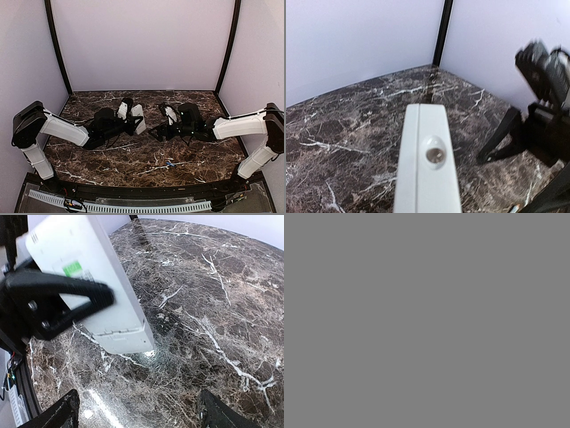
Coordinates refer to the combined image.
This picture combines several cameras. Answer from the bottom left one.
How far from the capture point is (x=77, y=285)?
0.304 feet

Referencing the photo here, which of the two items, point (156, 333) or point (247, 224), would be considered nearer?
point (156, 333)

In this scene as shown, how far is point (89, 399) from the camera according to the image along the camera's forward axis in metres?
0.237

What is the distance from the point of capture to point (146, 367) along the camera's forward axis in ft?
0.777

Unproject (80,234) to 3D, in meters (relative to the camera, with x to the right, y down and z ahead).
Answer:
(-0.033, -0.050, 0.073)

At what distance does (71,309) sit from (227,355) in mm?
216

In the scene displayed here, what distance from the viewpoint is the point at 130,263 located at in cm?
40.6

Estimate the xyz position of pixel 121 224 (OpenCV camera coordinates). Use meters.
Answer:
(-0.084, -0.497, 0.666)

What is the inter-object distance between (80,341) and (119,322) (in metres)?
0.222

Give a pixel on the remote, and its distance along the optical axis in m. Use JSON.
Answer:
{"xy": [113, 315], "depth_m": 0.120}

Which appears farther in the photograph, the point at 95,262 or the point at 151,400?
the point at 151,400

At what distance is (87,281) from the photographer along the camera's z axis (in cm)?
9.6

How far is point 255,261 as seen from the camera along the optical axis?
265mm

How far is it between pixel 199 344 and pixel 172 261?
0.226 m

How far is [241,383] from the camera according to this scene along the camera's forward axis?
0.170 metres

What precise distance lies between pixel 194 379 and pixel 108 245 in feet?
0.662

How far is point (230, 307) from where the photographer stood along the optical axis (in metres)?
0.237

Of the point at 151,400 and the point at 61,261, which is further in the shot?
the point at 151,400
